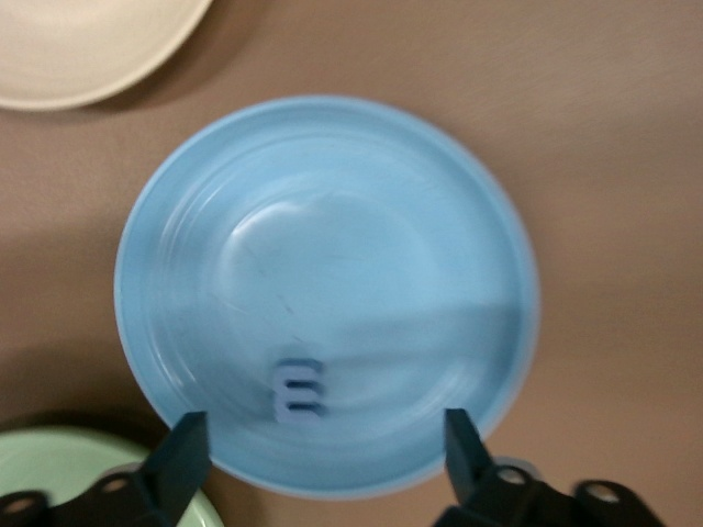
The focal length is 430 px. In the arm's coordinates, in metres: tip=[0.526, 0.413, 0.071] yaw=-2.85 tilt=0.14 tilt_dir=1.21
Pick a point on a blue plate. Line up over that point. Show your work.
Blue plate: at (323, 231)
Spot straight below the gripper: (342, 349)
Error right in the picture ≈ -0.009 m
Error up in the picture ≈ 0.064 m
Picture right, in the arm's axes = (cos(yaw), sin(yaw)) = (cos(-2.85), sin(-2.85)) = (-0.958, -0.287)
Picture up, in the arm's axes = (-sin(yaw), cos(yaw)) = (0.287, -0.958)
Move = error right × picture right + error up × picture up = -0.009 × (-0.958, -0.287) + 0.064 × (0.287, -0.958) = (0.027, -0.059) m
Goal = tip + move = (0.526, 0.413) + (0.027, -0.059) = (0.553, 0.354) m
Length of the move = √(0.027² + (-0.059)²) = 0.065 m
Lined up before moving (within 0.02 m)? 0.065 ≥ 0.02, so no
